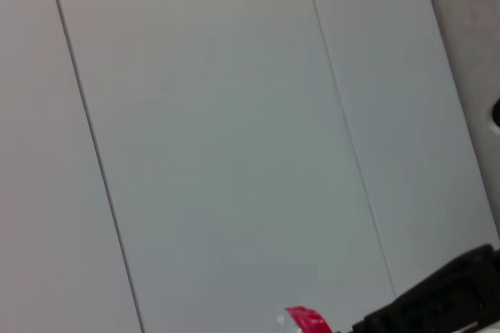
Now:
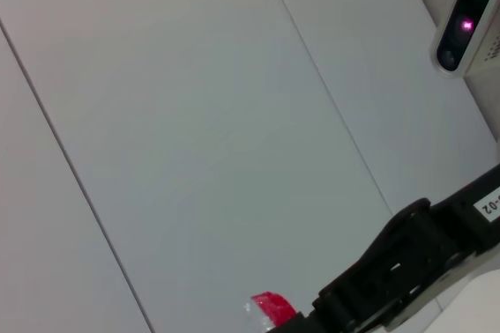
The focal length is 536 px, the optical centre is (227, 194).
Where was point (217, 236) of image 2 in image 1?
[219, 245]
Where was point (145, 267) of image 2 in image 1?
[146, 261]
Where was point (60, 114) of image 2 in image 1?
[95, 95]
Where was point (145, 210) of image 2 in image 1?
[156, 205]
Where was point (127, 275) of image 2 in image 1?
[128, 265]
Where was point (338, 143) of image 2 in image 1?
[347, 178]
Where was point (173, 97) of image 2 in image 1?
[203, 101]
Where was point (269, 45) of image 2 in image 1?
[301, 70]
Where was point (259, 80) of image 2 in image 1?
[286, 102]
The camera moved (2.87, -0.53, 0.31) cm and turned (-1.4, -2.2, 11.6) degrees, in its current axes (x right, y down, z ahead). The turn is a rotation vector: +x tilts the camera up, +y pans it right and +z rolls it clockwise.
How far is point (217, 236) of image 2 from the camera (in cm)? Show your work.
In image 1: (219, 245)
Lens distortion: small
Without the rotation = (219, 245) rotated by (1.4, 2.2, -11.6) degrees = (249, 230)
Shift in x = 249 - 217 = 32 px
Pixels from centre = 249 - 227 = 22 px
Depth = (focal length * move right - pixels from centre * move ahead) / shift = (536 * 2.87 - 22 * 0.31) / 32 = (1538.32 - 6.82) / 32 = 1531.5 / 32 = 47.9 cm
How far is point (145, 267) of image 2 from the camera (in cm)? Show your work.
In image 1: (146, 261)
Lens distortion: small
Without the rotation = (146, 261) rotated by (1.4, 2.2, -11.6) degrees = (181, 260)
Shift in x = 181 - 145 = 36 px
Pixels from centre = 181 - 227 = -46 px
Depth = (focal length * move right - pixels from centre * move ahead) / shift = (536 * 2.87 - (-46) * 0.31) / 36 = (1538.32 - (-14.26)) / 36 = 1552.58 / 36 = 43.1 cm
